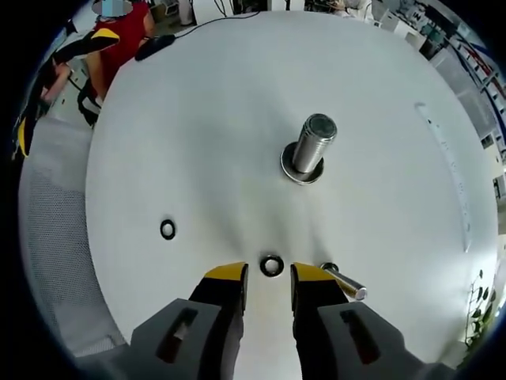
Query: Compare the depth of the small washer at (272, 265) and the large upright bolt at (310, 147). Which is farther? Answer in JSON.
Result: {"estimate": "small washer"}
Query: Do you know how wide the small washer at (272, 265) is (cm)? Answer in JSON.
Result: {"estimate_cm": 2.0}
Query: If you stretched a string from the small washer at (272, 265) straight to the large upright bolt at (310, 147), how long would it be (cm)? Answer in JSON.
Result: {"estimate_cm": 9.6}
